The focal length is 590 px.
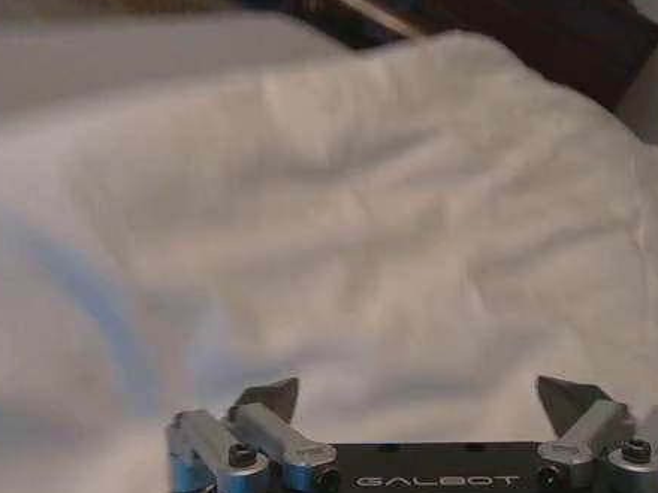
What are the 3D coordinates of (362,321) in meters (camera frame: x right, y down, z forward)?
(0.021, 0.046, 0.361)

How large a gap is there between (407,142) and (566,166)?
31.3cm

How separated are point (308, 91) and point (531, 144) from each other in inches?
16.32

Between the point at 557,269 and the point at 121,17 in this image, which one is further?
the point at 121,17

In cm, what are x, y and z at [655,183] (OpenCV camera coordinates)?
(59.0, -11.5, 101.3)

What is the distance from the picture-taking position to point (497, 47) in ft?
4.679

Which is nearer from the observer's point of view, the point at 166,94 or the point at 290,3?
the point at 166,94

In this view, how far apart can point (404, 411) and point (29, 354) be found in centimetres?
18.4

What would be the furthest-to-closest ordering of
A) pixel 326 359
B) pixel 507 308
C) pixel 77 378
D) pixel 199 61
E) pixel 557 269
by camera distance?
1. pixel 199 61
2. pixel 557 269
3. pixel 507 308
4. pixel 326 359
5. pixel 77 378

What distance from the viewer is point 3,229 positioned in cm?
27.9

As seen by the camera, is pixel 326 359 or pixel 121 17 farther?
pixel 121 17

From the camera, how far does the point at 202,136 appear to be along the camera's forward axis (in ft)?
1.352

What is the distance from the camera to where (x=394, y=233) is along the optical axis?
0.483 m

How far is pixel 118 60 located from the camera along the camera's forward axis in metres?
0.962

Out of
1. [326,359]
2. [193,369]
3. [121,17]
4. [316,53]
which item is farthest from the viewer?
[121,17]

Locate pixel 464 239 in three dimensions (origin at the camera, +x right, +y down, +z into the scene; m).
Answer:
(0.124, -0.006, 0.529)

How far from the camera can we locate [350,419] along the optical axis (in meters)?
0.305

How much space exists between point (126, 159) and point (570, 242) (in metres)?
0.456

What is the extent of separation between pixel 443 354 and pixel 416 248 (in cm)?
13.6

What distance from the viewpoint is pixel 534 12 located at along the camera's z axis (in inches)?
104.56

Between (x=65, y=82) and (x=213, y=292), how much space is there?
639 mm

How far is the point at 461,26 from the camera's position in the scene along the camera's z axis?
2.796 metres

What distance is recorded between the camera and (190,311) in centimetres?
31.0
